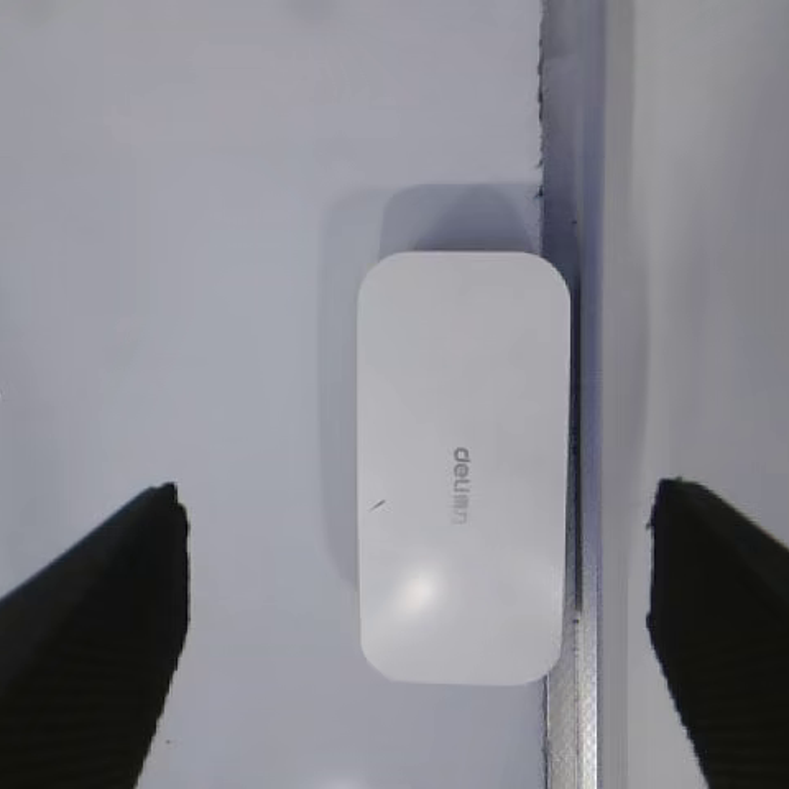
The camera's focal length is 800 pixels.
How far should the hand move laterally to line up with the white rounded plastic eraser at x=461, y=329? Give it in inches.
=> Right: 0.6 in.
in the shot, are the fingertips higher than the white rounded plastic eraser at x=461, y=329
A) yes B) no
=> B
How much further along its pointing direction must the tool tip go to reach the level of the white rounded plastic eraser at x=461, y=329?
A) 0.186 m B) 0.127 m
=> B
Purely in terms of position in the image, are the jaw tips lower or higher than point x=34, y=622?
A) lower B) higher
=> B
